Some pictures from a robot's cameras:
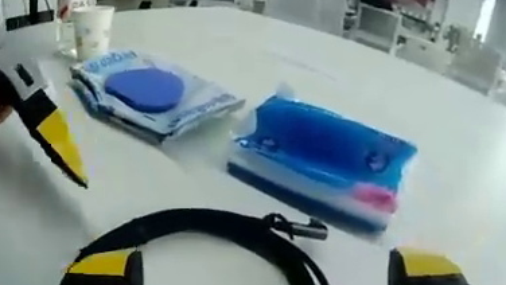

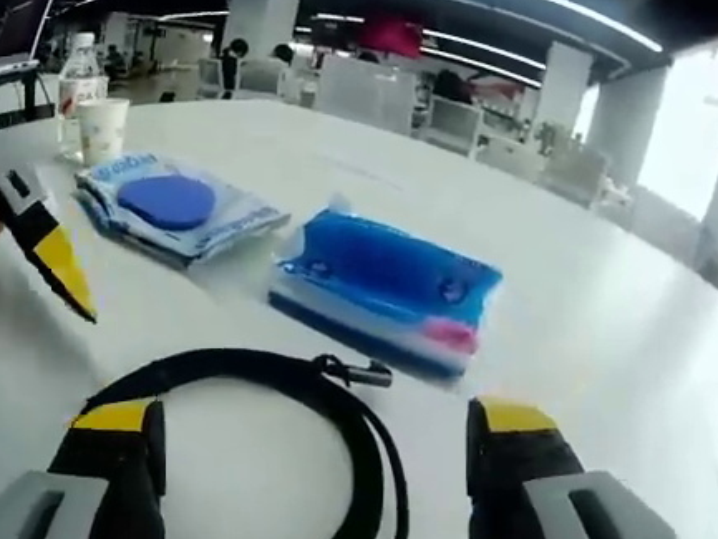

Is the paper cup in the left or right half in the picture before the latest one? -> left
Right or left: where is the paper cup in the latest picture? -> left
